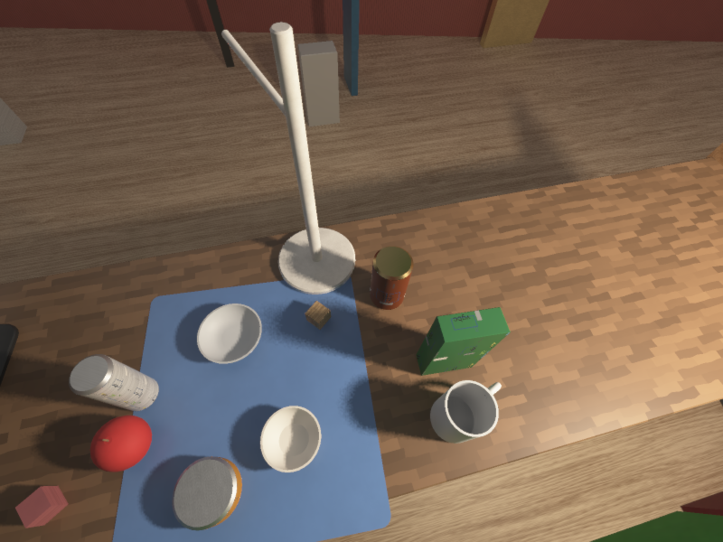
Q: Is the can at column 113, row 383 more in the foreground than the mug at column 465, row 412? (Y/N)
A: Y
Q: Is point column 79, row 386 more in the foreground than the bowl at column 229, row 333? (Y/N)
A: Y
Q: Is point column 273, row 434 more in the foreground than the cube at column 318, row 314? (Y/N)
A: Y
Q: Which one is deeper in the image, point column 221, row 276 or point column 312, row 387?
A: point column 221, row 276
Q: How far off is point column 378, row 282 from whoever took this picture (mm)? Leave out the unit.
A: 573
